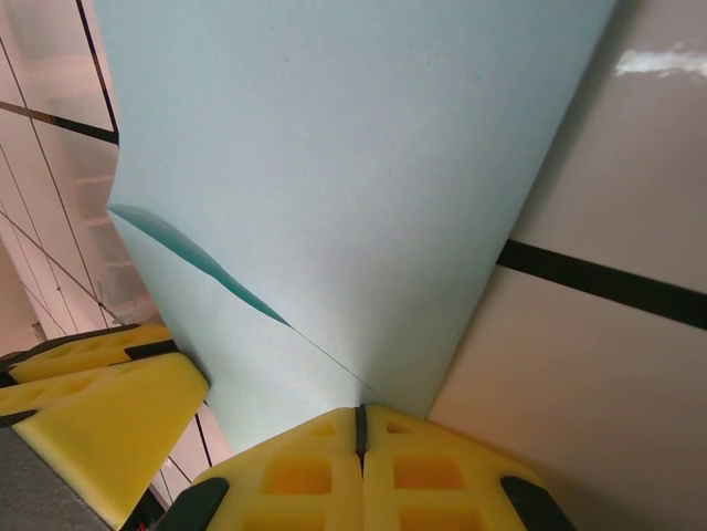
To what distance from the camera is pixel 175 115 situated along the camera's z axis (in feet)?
0.336

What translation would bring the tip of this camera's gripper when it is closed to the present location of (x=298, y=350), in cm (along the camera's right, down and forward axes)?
(-1.5, -1.5, 1.1)

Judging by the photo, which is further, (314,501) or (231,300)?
(231,300)

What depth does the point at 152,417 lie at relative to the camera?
0.117 m

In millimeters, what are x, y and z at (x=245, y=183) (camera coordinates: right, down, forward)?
(-23, -19, 93)

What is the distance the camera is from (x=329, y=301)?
0.089m

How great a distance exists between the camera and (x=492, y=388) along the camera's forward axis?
2.68 inches

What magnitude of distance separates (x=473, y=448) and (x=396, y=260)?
33mm

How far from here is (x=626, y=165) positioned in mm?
44

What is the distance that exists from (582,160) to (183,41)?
3.19 inches

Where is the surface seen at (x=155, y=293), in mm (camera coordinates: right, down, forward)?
(-63, 7, 138)

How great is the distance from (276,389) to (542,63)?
100 mm

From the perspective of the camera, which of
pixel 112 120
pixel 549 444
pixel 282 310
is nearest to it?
pixel 549 444

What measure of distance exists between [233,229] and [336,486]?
0.063 m

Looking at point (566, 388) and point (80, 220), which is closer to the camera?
point (566, 388)

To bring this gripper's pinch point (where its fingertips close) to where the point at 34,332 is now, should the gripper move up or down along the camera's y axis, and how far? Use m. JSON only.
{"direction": "down", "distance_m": 0.052}

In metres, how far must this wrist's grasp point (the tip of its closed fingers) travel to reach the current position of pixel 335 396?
0.011

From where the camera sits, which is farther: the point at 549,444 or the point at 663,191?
the point at 549,444

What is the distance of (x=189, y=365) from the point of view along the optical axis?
13.0 centimetres

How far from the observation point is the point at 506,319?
2.41 inches

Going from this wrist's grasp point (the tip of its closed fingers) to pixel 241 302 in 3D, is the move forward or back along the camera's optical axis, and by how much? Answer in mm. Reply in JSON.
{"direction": "forward", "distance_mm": 18}

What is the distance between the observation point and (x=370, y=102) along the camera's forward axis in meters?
0.063

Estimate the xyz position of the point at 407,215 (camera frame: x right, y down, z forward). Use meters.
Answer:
(0.008, -0.008, 0.066)

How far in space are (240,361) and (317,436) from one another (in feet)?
0.181

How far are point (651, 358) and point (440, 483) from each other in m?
0.039

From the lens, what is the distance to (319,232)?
83 mm

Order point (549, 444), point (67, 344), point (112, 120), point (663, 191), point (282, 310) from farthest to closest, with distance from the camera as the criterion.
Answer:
point (67, 344) → point (112, 120) → point (282, 310) → point (549, 444) → point (663, 191)
